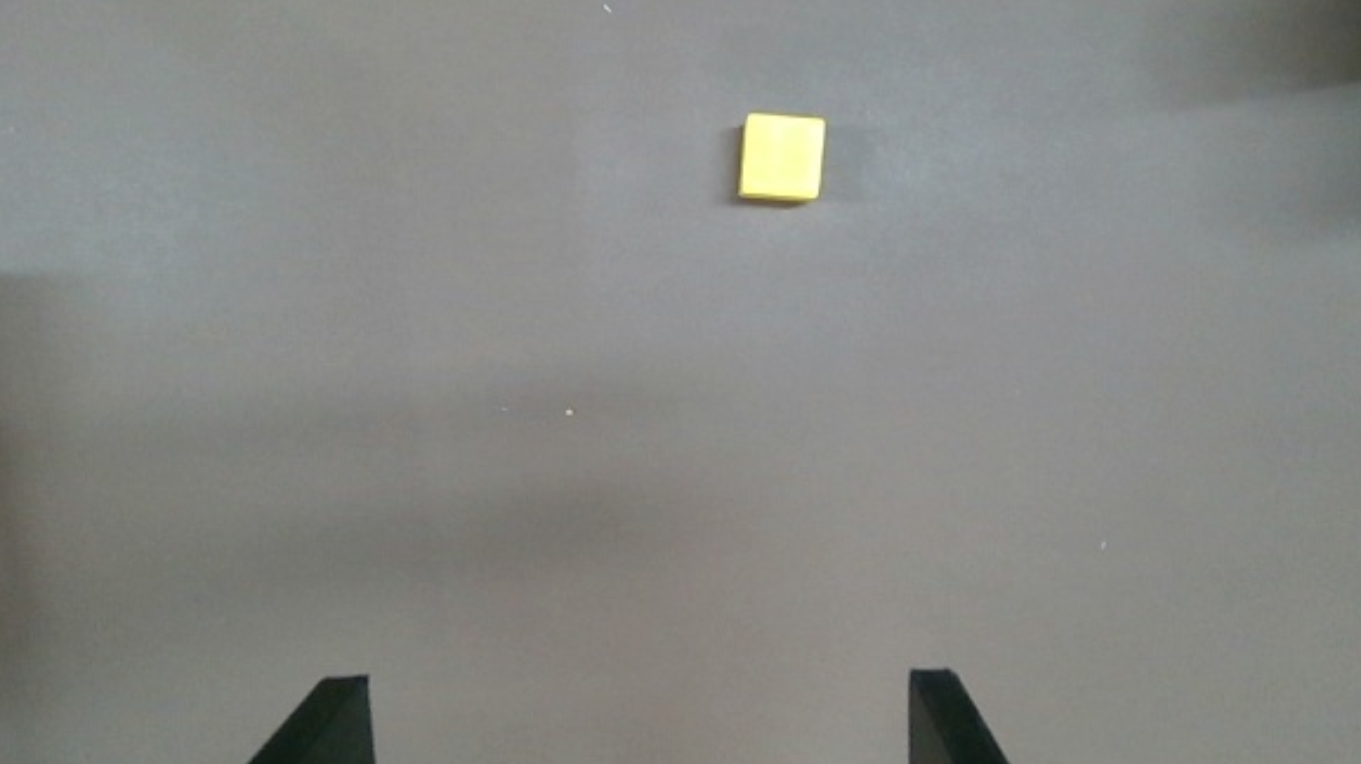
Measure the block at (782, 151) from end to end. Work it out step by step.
Physical size ~ 5.6 cm
Opposite edges: (778, 204), (785, 114)
Size in the image = sqrt((785 - 778)**2 + (204 - 114)**2) = 90 px
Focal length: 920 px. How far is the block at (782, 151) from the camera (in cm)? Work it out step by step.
Distance from the camera = focal length * physical size / size in the image = 920 * 5.6 / 90 = 57.2 cm
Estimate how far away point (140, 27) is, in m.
0.61
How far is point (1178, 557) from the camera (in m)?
0.65
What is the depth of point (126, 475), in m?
0.65
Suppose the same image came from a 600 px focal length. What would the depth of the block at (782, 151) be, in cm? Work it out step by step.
Distance from the camera = focal length * physical size / size in the image = 600 * 5.6 / 90 = 37.3 cm
